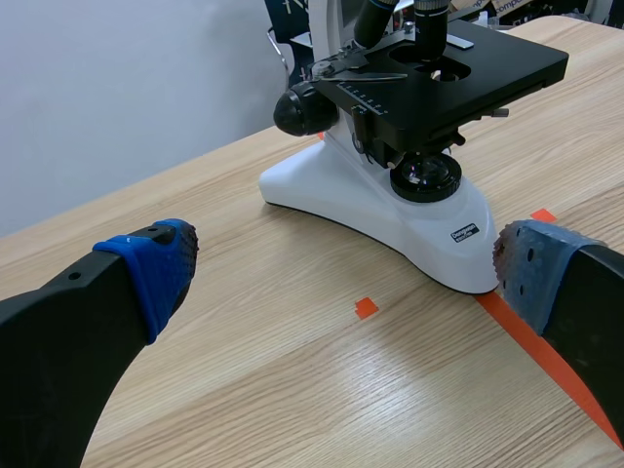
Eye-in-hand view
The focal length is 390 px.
[request] From the camera's point of view, is pixel (264,418) more than 10 cm away? (Y/N)
[reply] Y.
[request] From the camera's point of view, is pixel (336,154) more than 27 cm away? (Y/N)
[reply] Y.
[request] From the camera's point of view, is pixel (60,148) more than 200 cm away? (Y/N)
[reply] N.
